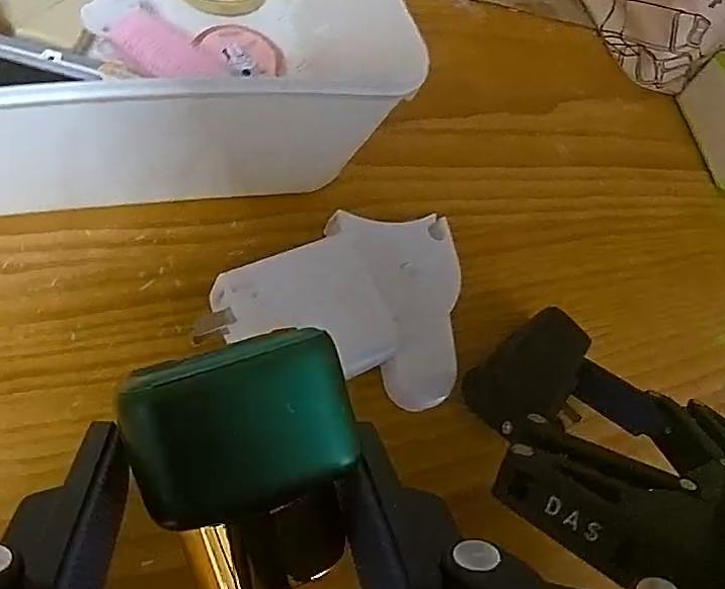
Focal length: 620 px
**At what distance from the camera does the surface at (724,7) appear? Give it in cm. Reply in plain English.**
Seen from the camera, the surface at (724,7) lies at a depth of 36.8 centimeters.

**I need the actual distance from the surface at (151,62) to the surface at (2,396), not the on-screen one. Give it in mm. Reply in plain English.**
As the crow flies, the surface at (151,62) to the surface at (2,396) is 155 millimeters.

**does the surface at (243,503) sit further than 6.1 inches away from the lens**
no

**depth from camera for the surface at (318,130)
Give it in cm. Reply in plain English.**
The distance between the lens and the surface at (318,130) is 22.8 centimeters.

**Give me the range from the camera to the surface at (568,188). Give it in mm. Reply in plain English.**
The z-distance from the camera to the surface at (568,188) is 360 millimeters.

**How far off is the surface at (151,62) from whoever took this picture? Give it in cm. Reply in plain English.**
From the lens, the surface at (151,62) is about 24.7 centimeters away.

